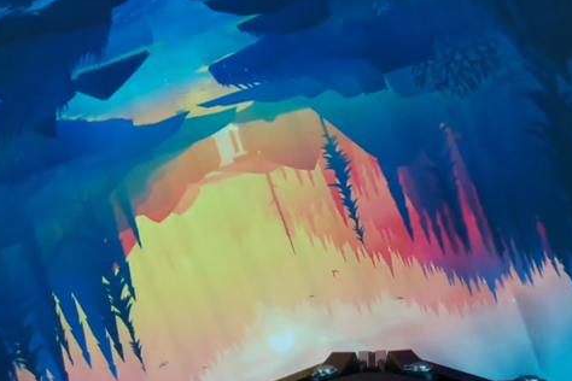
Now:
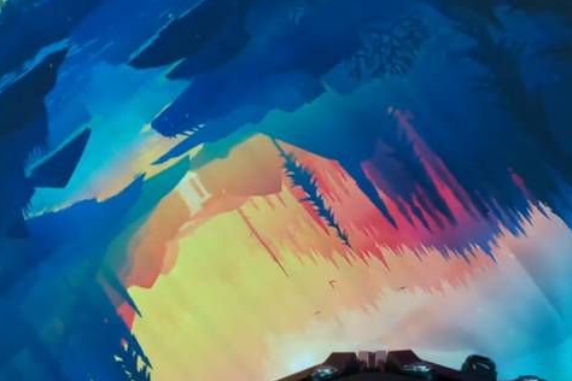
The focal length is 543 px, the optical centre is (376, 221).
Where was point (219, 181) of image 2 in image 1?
[257, 141]
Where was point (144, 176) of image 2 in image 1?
[186, 114]
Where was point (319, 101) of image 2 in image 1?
[376, 96]
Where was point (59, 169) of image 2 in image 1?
[106, 81]
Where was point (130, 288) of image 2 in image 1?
[139, 217]
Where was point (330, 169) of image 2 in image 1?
[366, 163]
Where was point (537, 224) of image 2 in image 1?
[546, 278]
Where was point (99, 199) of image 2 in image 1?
[136, 122]
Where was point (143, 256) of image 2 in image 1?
[161, 190]
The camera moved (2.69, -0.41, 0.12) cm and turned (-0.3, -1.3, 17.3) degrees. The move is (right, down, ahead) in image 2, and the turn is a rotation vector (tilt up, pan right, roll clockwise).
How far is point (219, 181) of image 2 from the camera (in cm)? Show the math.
Match in image 1: (257, 141)
Lens distortion: small
With the camera's turn undone = (257, 141) rotated by (0.3, 1.3, -17.3) degrees = (251, 176)
Disparity in x = 251 - 219 = 32 px
Pixels from centre = 251 - 376 = -125 px
Depth = (focal length * move right - pixels from centre * move ahead) / disparity = (543 * 2.69 - (-125) * 0.12) / 32 = (1460.67 - (-15)) / 32 = 1475.67 / 32 = 46.1 cm
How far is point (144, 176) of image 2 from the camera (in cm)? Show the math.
Match in image 1: (186, 114)
Lens distortion: small
With the camera's turn undone = (186, 114) rotated by (0.3, 1.3, -17.3) degrees = (176, 171)
Disparity in x = 176 - 144 = 32 px
Pixels from centre = 176 - 376 = -200 px
Depth = (focal length * move right - pixels from centre * move ahead) / disparity = (543 * 2.69 - (-200) * 0.12) / 32 = (1460.67 - (-24)) / 32 = 1484.67 / 32 = 46.4 cm
